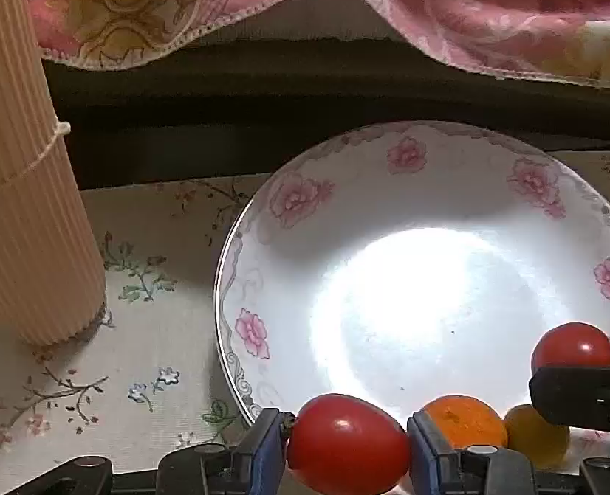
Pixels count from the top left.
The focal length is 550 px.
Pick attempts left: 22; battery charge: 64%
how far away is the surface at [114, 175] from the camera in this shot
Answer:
27.6 centimeters
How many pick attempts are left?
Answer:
22 pick attempts
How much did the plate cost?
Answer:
I can't tell the plate's price from a photo.
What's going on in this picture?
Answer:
Dark gripper jaws are holding a red, tomato-like fruit near a white floral plate, with a few other round fruits nearby, a ribbed pink cylinder to the left and pink patterned fabric above.
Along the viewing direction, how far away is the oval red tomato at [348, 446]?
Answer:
13.0 centimeters
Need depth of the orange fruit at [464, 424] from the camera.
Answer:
17.1 centimeters
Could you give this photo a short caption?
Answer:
A gripper holds a shiny red fruit at the edge of a flower-patterned plate.
